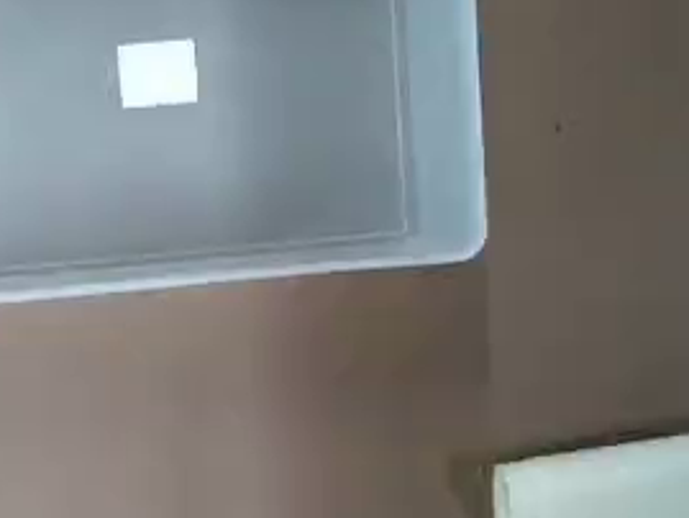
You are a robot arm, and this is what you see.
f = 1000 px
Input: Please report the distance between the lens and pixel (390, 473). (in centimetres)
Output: Its depth is about 61.9 cm.
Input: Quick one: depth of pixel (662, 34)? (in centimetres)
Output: Depth: 64.9 cm.
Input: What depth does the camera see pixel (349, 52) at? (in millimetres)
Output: Looks like 618 mm.
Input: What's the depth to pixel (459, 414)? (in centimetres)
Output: I'd say 62.7 cm.
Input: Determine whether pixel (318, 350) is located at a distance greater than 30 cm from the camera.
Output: Yep
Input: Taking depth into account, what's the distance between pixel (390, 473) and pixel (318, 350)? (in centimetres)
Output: Around 8.9 cm.
